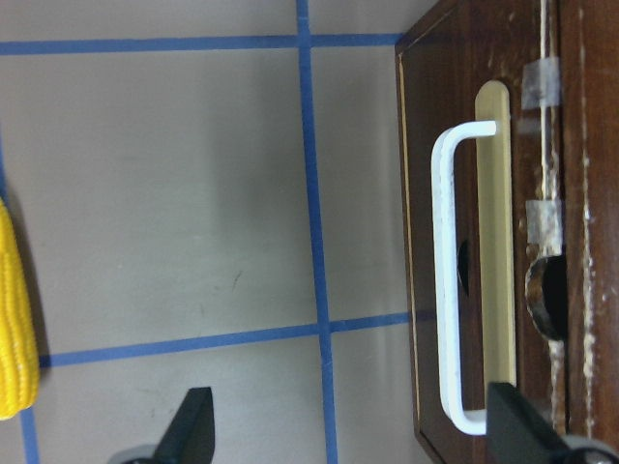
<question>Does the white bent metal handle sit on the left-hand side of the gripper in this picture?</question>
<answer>no</answer>
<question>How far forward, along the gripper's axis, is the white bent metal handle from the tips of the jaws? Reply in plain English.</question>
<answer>Projected onto the approach axis, the distance from the fingertips to the white bent metal handle comes to 7.8 cm.</answer>
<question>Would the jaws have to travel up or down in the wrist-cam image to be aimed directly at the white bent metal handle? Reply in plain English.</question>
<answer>In the wrist camera image, pointing straight at the white bent metal handle requires the gripper to move down.</answer>
